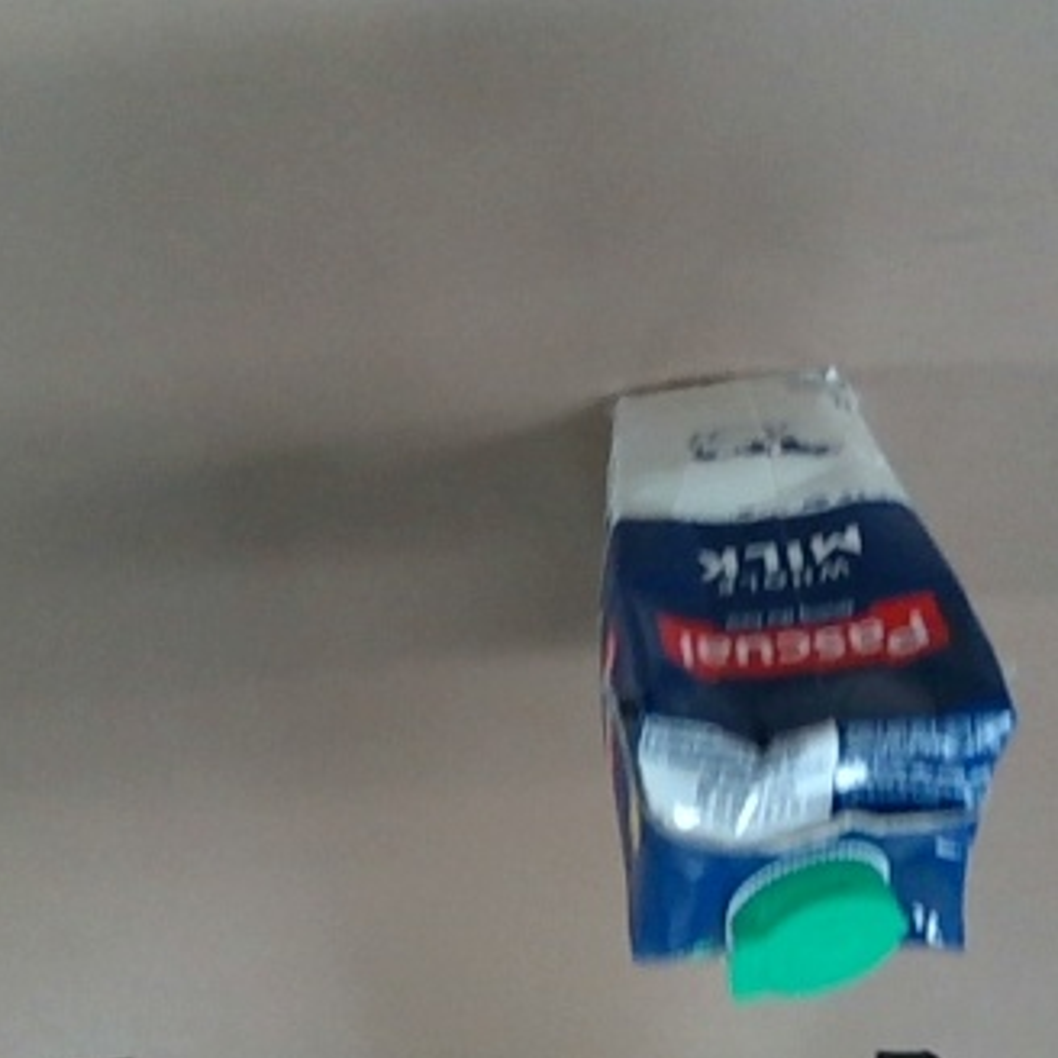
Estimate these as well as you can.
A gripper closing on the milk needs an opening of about 0.073 m.
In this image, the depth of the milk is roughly 0.222 m.
